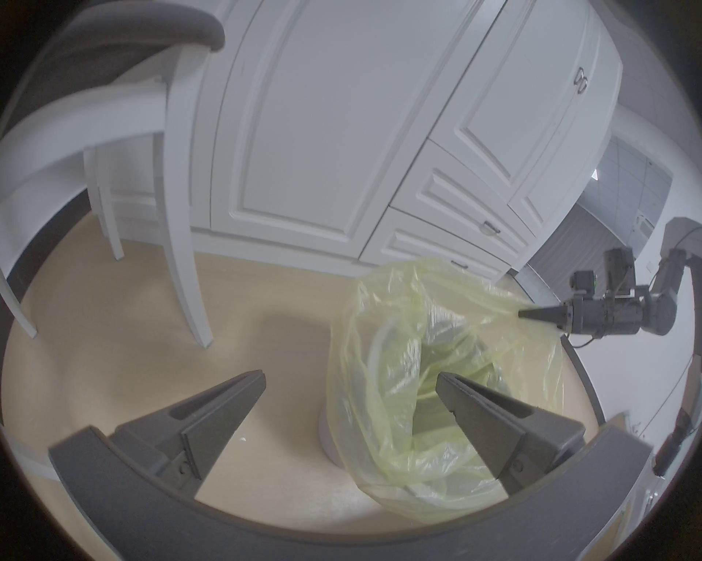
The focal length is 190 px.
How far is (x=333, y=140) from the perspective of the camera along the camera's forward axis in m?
0.31

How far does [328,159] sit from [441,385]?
40.4 cm

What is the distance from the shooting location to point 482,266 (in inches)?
28.10

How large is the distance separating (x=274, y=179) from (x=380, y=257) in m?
0.36

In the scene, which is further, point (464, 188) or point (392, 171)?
point (464, 188)

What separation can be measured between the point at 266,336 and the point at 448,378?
0.37 m

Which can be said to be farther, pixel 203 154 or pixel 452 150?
pixel 452 150

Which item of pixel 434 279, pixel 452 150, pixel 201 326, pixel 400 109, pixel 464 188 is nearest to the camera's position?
pixel 434 279

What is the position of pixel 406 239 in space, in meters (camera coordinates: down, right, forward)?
(-0.123, 0.163, 0.532)

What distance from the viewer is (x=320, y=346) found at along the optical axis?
0.40 metres

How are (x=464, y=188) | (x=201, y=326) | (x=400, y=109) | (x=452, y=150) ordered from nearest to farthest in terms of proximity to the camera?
(x=201, y=326)
(x=400, y=109)
(x=452, y=150)
(x=464, y=188)

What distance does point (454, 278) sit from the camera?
8.27 inches

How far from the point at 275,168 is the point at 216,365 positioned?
1.290 feet

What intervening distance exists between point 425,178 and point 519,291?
2.16m

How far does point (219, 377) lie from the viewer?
271 mm

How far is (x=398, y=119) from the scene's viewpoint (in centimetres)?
29.9

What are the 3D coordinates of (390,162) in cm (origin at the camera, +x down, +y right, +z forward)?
(-25.7, 8.7, 36.5)

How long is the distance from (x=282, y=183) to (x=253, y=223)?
4.69 inches

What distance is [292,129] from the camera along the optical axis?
0.28 metres

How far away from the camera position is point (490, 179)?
0.42 m

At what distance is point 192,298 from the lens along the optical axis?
0.692ft

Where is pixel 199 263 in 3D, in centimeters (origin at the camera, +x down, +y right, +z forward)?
(-4.6, -39.1, 41.0)

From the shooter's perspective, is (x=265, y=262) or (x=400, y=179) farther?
(x=265, y=262)
